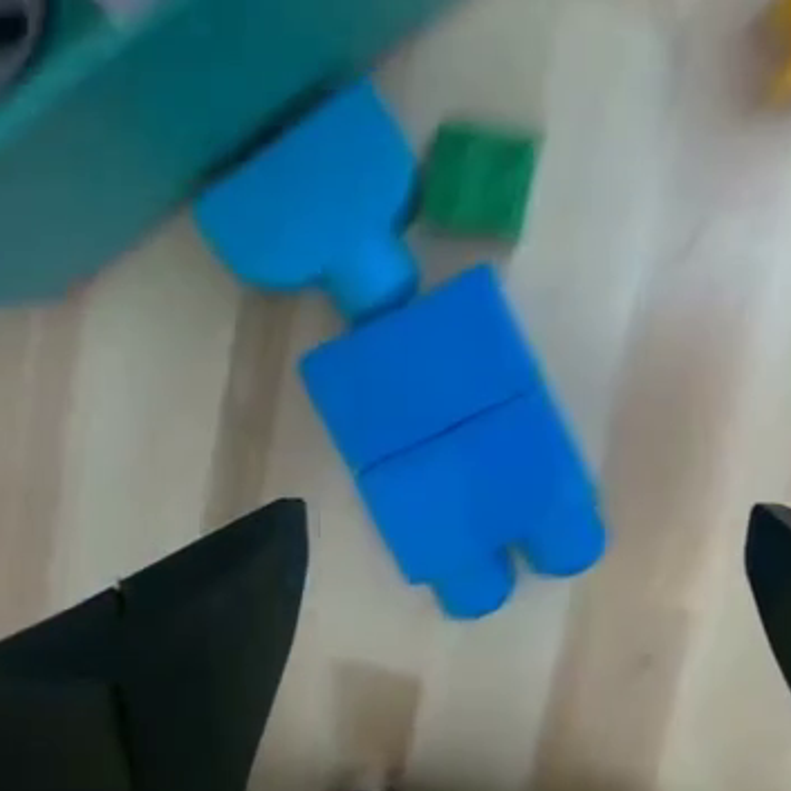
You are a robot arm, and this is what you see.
Q1. Does the direction the gripper faces take it within 2 centimetres of the green brick? Reply YES or NO.
A1. NO

Q2. What distance is the green brick from the camera at, in cm?
A2. approx. 22.3 centimetres

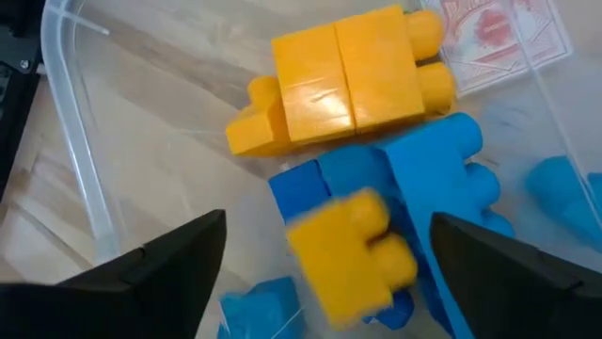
Q3. What distance is the blue brick at column 299, row 191 from the camera at, in cm?
A3. approx. 21.6 centimetres

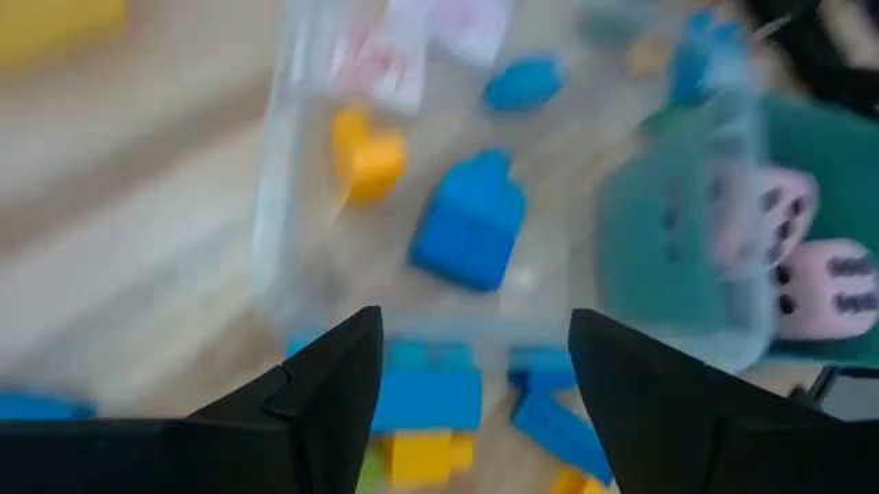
Q4. What distance is the blue figure-shaped toy at column 474, row 213 from the camera at, in cm?
A4. approx. 30.8 centimetres

